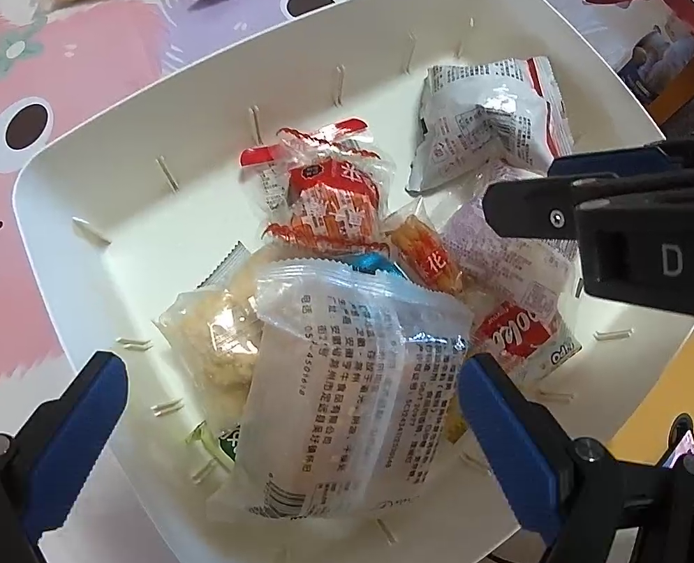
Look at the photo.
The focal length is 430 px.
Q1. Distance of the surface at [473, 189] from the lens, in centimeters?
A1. ~25.0 centimeters

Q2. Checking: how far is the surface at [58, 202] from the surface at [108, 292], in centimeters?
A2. ~5.9 centimeters

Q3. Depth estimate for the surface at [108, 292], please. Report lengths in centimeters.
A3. ~21.1 centimeters

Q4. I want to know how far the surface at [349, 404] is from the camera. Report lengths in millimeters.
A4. ~152 millimeters

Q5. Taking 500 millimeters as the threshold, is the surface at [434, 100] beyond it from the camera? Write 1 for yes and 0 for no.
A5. 0

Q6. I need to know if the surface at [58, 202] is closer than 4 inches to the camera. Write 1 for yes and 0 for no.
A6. 0

